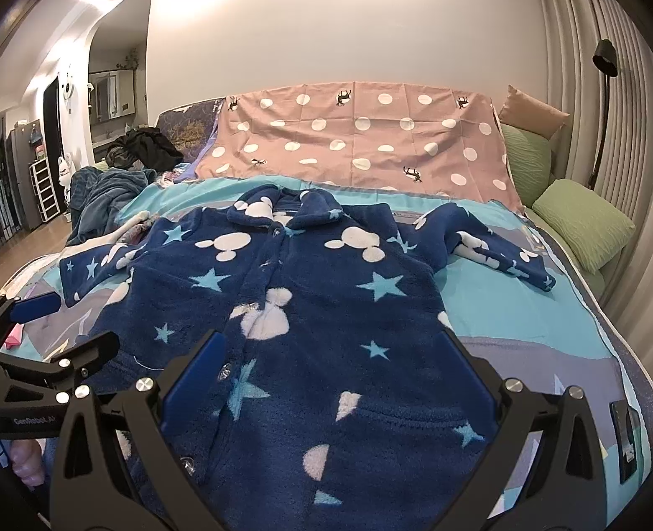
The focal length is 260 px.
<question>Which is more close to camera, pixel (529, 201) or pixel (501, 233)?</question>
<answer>pixel (501, 233)</answer>
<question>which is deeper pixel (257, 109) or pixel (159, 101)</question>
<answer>pixel (159, 101)</answer>
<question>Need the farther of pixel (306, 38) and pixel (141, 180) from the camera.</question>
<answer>pixel (306, 38)</answer>
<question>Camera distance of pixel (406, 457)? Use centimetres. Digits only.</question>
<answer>12.6</answer>
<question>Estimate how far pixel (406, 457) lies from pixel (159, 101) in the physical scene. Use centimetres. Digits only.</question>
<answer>216.6</answer>
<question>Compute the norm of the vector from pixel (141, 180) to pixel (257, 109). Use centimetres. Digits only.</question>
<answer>67.6</answer>
